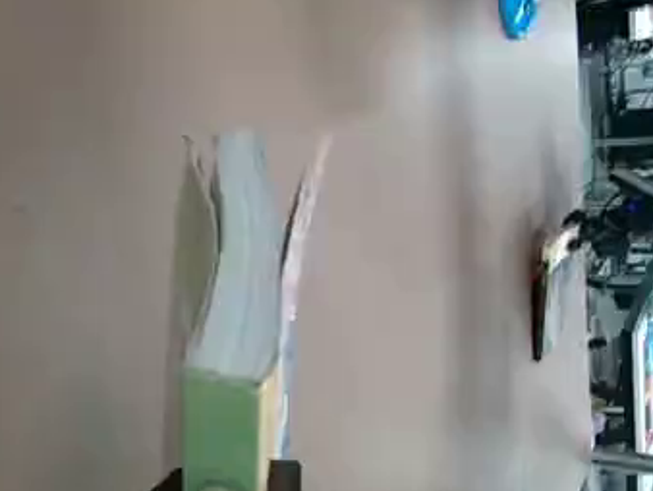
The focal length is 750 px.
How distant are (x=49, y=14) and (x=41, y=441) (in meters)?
0.232

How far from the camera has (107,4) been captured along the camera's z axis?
43.6 cm

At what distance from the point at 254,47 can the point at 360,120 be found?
185 mm

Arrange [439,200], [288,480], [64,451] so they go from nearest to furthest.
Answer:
[288,480], [64,451], [439,200]

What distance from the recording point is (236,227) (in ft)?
0.493

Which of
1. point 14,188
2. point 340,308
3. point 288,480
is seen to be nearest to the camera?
point 288,480

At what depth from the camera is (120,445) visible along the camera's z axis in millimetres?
443

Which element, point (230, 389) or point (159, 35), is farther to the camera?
point (159, 35)

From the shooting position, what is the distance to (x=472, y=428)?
102.4cm

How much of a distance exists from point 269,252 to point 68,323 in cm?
29.6

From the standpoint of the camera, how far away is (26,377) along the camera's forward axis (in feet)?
1.254

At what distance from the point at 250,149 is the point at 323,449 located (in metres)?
0.527

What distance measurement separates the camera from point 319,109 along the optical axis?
662 mm

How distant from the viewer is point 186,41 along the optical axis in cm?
50.0

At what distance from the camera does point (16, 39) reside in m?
0.379

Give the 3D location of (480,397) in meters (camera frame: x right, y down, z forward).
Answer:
(0.211, 0.211, 1.058)

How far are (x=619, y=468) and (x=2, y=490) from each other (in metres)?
1.641

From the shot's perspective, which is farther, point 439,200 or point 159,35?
point 439,200

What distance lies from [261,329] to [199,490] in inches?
1.09

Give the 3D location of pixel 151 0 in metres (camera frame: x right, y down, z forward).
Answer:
(-0.112, -0.156, 0.471)

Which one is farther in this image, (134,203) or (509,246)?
(509,246)

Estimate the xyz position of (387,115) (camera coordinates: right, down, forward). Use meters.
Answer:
(0.061, -0.135, 0.786)

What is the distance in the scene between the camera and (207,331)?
0.122 meters
